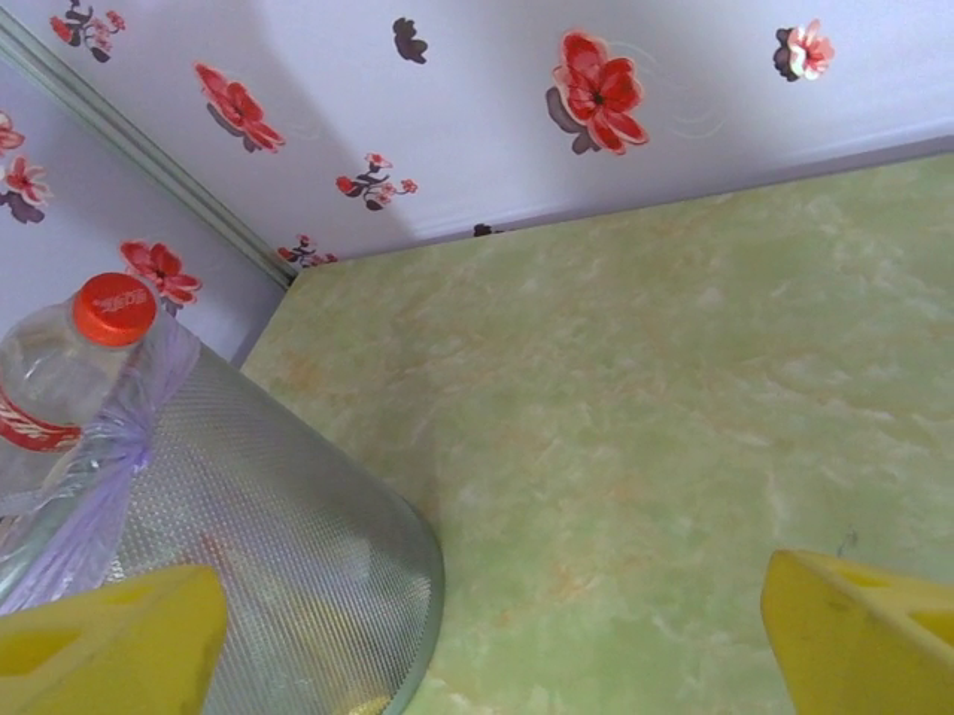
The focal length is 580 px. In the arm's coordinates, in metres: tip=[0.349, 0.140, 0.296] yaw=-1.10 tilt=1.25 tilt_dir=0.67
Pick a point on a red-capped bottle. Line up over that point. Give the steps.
Red-capped bottle: pixel (60, 374)
Where the gripper would land: below the picture
Offset right in the picture ≈ -0.223 m
Offset up in the picture ≈ 0.143 m
Picture right, in the arm's axes = (cos(yaw), sin(yaw)) = (cos(-1.10), sin(-1.10)) = (0.454, -0.891)
Picture up, in the arm's axes = (-sin(yaw), cos(yaw)) = (0.891, 0.454)
Move = offset right · picture right + offset up · picture up = -0.223 · (0.454, -0.891) + 0.143 · (0.891, 0.454) = (0.026, 0.264) m
New position = tip + move = (0.349, 0.140) + (0.026, 0.264) = (0.375, 0.404) m
Distance to move = √(0.026² + 0.264²) = 0.265 m
Lined up before the move (within 0.02 m)? 0.265 ≥ 0.02, so no
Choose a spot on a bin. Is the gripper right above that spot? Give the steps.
Bin: pixel (255, 493)
Where the gripper would land: below the picture
Offset right in the picture ≈ -0.193 m
Offset up in the picture ≈ 0.119 m
Picture right, in the arm's axes = (cos(yaw), sin(yaw)) = (cos(-1.10), sin(-1.10)) = (0.454, -0.891)
Picture up, in the arm's axes = (-sin(yaw), cos(yaw)) = (0.891, 0.454)
Move = offset right · picture right + offset up · picture up = -0.193 · (0.454, -0.891) + 0.119 · (0.891, 0.454) = (0.018, 0.226) m
New position = tip + move = (0.349, 0.140) + (0.018, 0.226) = (0.367, 0.366) m
Distance to move = √(0.018² + 0.226²) = 0.227 m
Lined up (within 0.02 m)? 0.227 ≥ 0.02, so no
